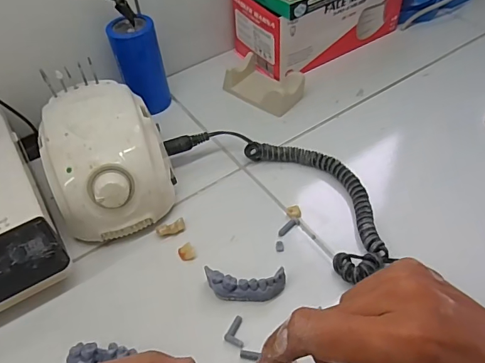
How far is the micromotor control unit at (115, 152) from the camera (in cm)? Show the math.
Edge pixels: (80, 83), (131, 235)
Physical size ≈ 15.3 cm
Size in pixels = √((131 - 80)² + (235 - 83)²) = 160 px
Focal length ≈ 430 px
Distance from the camera = focal length × physical size / size in pixels = 430 × 15.3 / 160 = 41.1 cm
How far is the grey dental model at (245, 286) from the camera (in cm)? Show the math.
Edge pixels: (207, 283), (285, 284)
Physical size ≈ 6.3 cm
Size in pixels = √((285 - 207)² + (284 - 283)²) = 78 px
Distance from the camera = focal length × physical size / size in pixels = 430 × 6.3 / 78 = 34.7 cm
